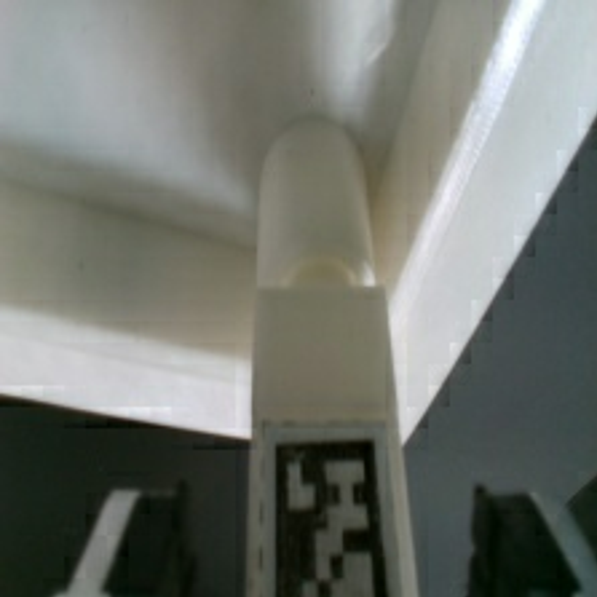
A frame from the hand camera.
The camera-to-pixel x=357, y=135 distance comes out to 0.12 m.
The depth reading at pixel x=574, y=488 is 0.24 m.
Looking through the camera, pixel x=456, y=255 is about 0.10 m away.
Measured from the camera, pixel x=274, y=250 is 0.11 m away.
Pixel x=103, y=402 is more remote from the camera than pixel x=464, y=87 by 0.05 m.
